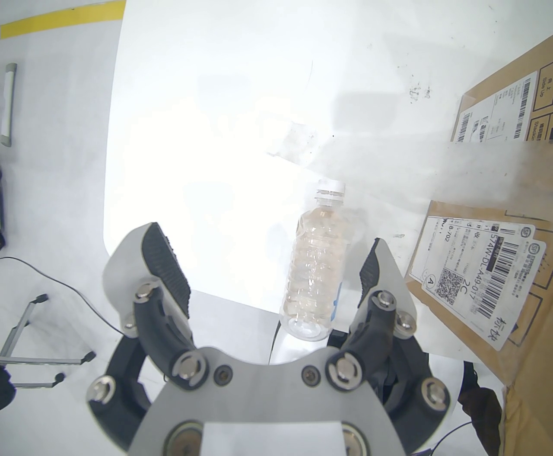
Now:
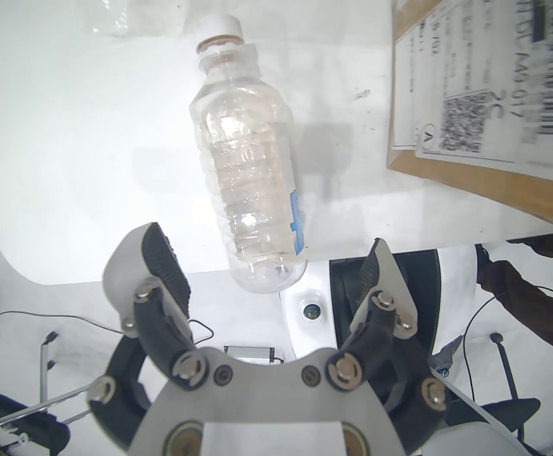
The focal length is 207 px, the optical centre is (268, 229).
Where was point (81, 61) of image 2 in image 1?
[240, 154]
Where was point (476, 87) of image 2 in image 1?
[459, 272]
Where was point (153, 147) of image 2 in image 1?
[258, 217]
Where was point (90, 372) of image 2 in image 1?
[56, 346]
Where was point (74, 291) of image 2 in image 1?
[87, 267]
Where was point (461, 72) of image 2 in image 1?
[455, 260]
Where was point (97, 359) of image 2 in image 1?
[70, 337]
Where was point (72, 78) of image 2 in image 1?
[229, 159]
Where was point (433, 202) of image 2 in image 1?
[428, 317]
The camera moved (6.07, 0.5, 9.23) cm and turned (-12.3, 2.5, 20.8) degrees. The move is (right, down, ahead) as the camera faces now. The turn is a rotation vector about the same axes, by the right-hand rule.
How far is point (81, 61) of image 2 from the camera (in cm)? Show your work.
Same point in image 1: (240, 154)
Lens distortion: too large to triangulate
Depth by eye ~ 14.9 cm
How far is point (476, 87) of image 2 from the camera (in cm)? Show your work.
Same point in image 1: (459, 272)
Lens distortion: too large to triangulate
Depth by eye ~ 8.3 cm
